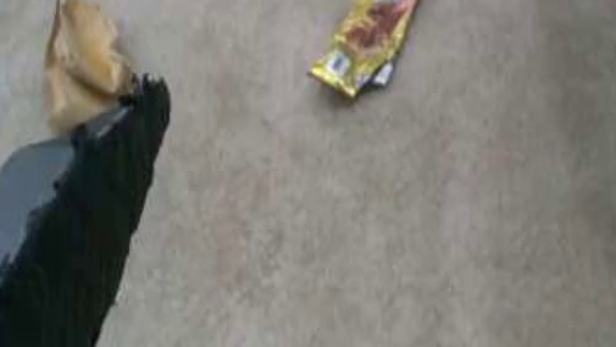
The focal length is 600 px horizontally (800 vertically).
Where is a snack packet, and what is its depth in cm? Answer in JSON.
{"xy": [370, 37], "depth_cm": 67.1}
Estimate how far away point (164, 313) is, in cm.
48.3
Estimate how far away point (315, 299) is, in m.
0.48
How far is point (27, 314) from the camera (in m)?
0.07
